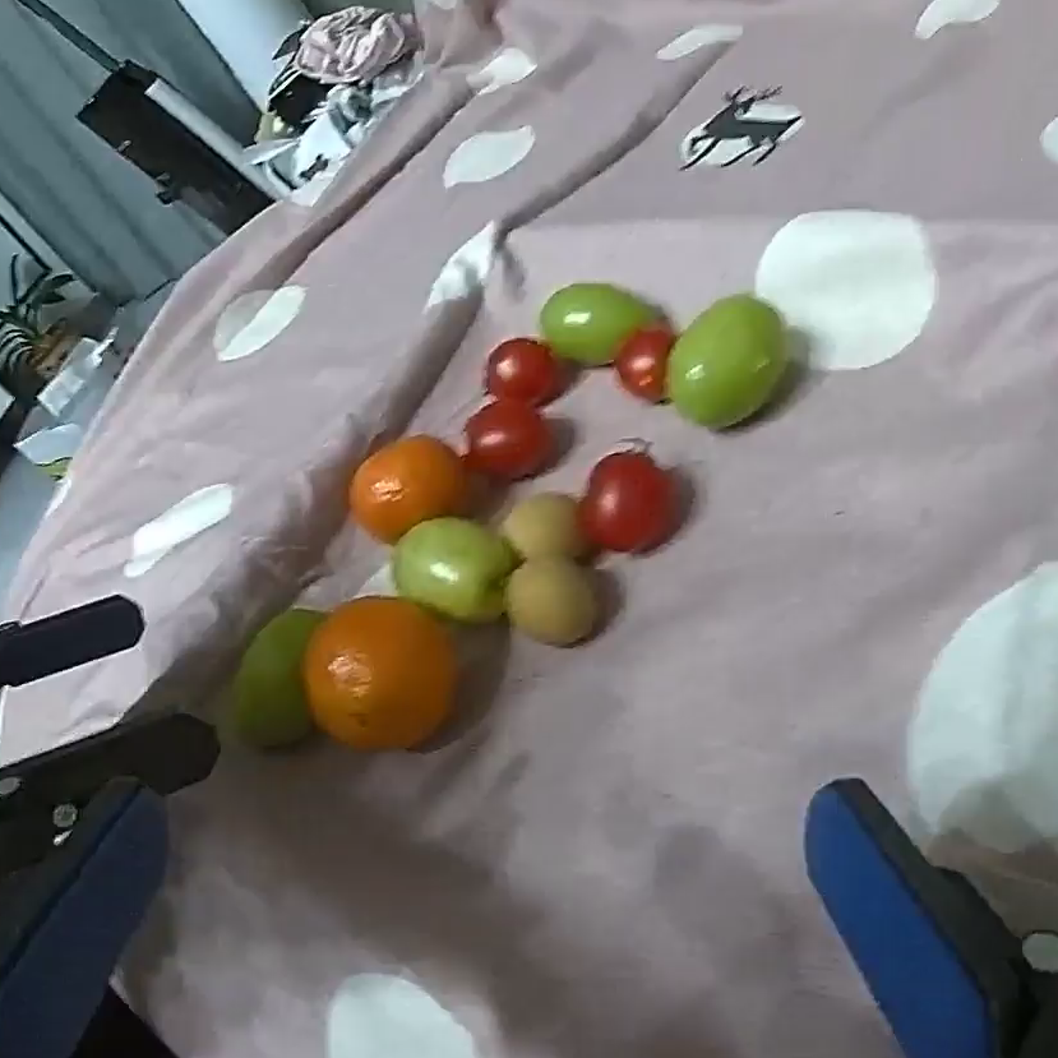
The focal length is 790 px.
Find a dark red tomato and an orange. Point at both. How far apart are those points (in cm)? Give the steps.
Dark red tomato: pixel (629, 495), depth ≈ 23.2 cm
Orange: pixel (380, 661), depth ≈ 21.9 cm
Gap across the image ≈ 8.7 cm
Depth gap = 23.2 - 21.9 = 1.3 cm
Total distance = √(gap across the image² + depth gap²) = √(8.7² + 1.3²) = 8.8 cm
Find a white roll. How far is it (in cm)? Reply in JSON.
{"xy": [246, 10], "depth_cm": 95.1}
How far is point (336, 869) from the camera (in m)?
0.22
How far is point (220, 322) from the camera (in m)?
0.49
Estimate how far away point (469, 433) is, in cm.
28.7
